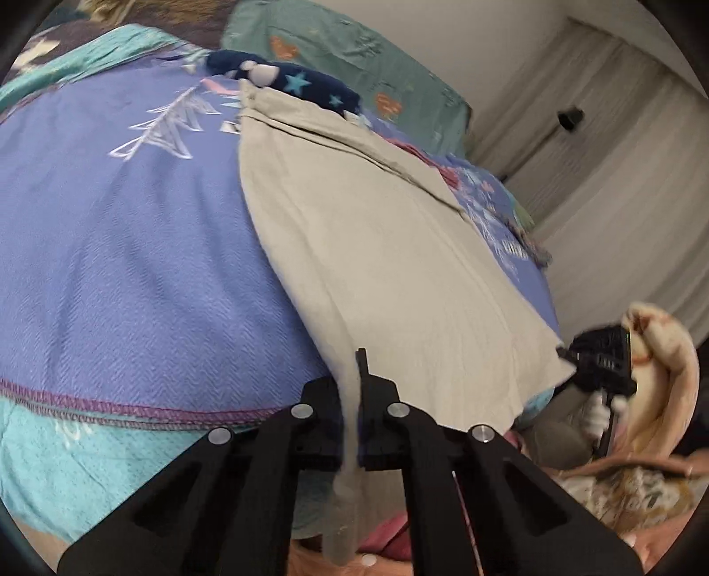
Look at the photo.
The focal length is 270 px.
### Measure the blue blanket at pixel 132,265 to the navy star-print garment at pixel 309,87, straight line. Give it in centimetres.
52.9 cm

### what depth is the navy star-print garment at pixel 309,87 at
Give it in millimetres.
441 mm

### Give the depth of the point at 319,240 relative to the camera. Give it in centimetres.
17.5 cm

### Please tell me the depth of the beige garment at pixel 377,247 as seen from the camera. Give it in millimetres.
207 mm

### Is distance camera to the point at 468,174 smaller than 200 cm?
Yes

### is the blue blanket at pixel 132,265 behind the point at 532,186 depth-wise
No

